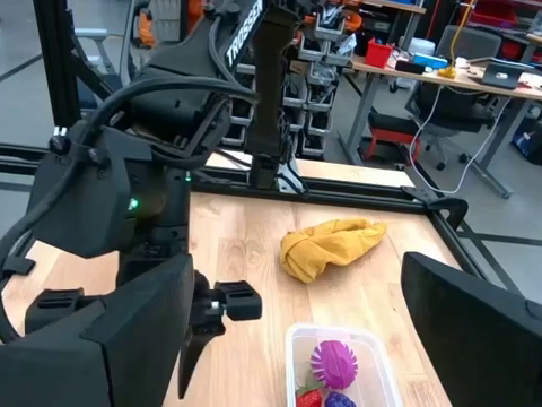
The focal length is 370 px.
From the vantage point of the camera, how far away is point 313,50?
2107 millimetres

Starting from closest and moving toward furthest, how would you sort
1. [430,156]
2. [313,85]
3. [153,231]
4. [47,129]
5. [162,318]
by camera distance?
[162,318]
[153,231]
[313,85]
[47,129]
[430,156]

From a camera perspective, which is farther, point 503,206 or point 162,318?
point 503,206

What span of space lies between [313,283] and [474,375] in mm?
509

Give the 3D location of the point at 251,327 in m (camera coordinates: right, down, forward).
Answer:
(-0.027, 0.166, 0.490)

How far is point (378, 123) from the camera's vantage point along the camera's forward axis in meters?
2.741

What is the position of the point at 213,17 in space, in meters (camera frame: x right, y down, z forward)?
(-0.052, -0.167, 0.327)

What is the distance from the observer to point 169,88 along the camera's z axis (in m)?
0.251

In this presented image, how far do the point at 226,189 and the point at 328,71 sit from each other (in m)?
1.671

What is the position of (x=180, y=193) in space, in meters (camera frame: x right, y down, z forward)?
(-0.073, -0.008, 0.292)

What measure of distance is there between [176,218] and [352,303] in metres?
0.360

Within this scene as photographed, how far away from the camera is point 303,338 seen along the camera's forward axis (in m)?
0.451

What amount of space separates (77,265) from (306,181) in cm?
46.7

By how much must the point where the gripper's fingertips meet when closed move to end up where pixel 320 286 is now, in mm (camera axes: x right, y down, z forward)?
(68, 110, 463)

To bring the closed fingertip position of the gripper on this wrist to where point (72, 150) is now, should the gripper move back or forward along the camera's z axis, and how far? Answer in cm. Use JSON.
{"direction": "forward", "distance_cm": 9.2}

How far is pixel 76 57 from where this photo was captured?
55.8 cm

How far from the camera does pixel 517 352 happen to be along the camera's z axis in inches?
2.54

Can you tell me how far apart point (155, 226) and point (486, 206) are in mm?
2928

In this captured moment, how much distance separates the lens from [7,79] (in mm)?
2952

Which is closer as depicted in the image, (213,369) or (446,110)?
(213,369)

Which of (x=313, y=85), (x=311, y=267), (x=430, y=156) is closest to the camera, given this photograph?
(x=311, y=267)

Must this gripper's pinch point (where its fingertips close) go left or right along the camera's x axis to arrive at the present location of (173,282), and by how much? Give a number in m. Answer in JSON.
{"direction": "left", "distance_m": 0.031}

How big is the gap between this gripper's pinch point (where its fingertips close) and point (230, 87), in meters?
0.177

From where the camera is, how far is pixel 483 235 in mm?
2374

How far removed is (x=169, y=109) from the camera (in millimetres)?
256

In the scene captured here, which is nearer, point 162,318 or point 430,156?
point 162,318

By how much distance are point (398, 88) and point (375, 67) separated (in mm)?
2486
